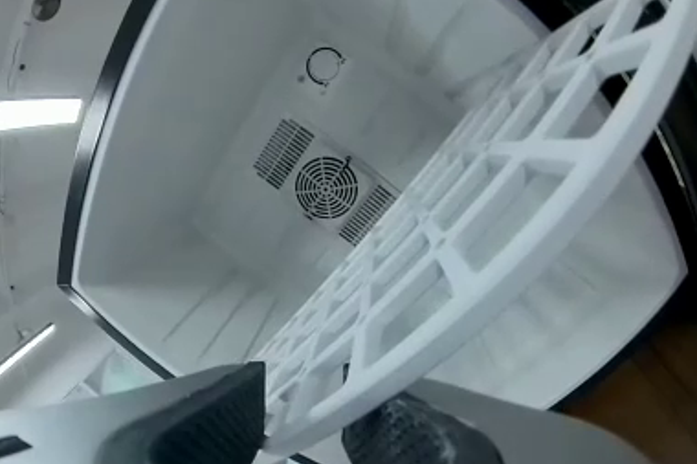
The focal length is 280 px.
1. How far should the jaws open to grab the fan?
8.0 cm
